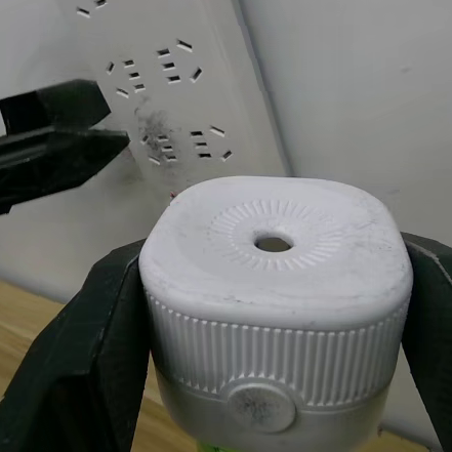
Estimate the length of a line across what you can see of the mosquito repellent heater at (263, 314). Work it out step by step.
Physical size ≈ 4.8 cm
Edges: (149, 314), (406, 314)
Apparent size = 406 - 149 = 257 px
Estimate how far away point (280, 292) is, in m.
0.069
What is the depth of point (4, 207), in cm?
18.8
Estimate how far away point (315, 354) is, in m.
0.068
